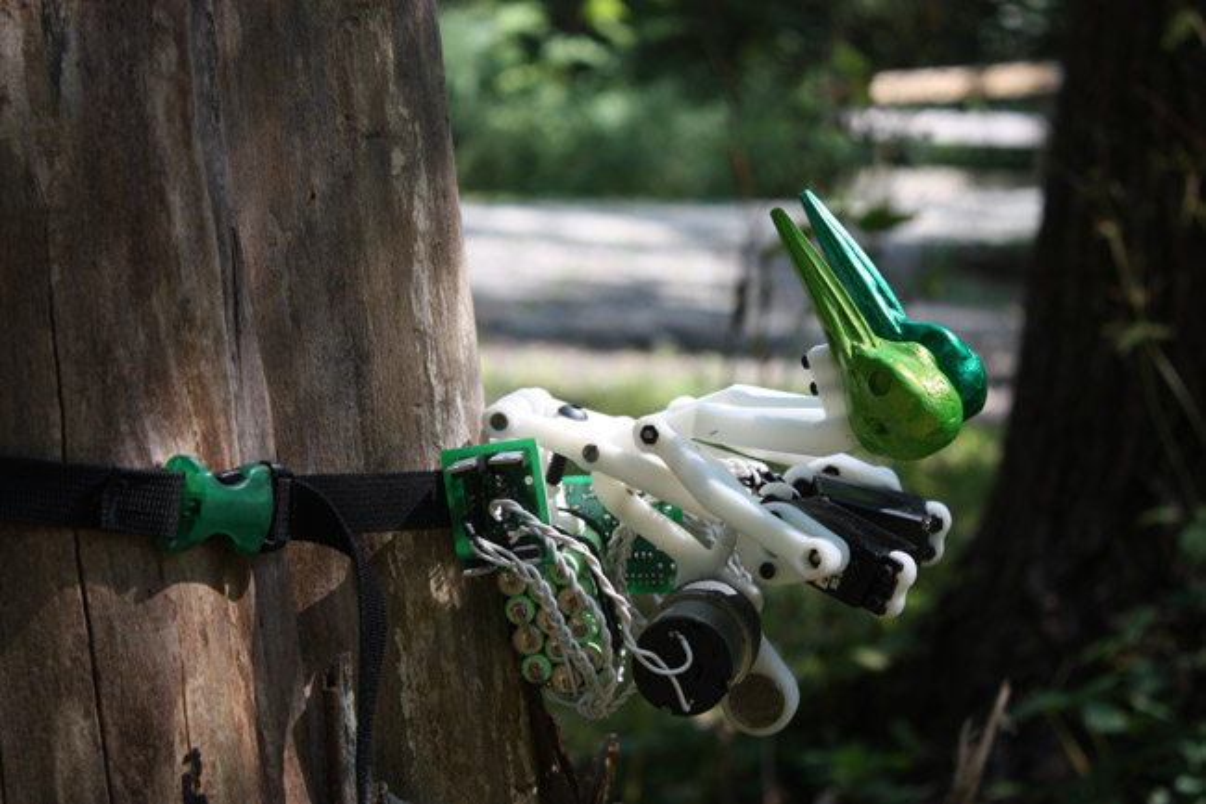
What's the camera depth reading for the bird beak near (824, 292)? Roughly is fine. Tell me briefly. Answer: Close to 80 centimetres.
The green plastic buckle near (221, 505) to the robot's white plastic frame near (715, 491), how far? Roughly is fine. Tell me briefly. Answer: Just about 20 centimetres.
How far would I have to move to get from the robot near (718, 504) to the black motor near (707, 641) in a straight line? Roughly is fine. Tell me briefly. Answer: Looks like 6 centimetres.
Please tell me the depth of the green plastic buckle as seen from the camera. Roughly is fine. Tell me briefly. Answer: I'd estimate 75 centimetres.
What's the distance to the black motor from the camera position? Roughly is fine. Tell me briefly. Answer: Maybe 81 centimetres.
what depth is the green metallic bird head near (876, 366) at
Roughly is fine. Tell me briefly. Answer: The green metallic bird head near (876, 366) sits about 78 centimetres away.
